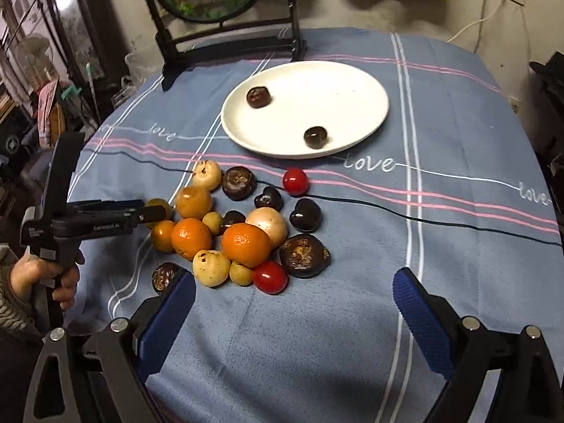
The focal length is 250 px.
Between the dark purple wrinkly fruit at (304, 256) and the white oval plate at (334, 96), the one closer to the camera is the dark purple wrinkly fruit.
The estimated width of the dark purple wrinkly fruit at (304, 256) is 4.3 cm.
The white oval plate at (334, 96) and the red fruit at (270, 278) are 31.8 cm apart.
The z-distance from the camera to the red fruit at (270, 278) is 22.4 cm.
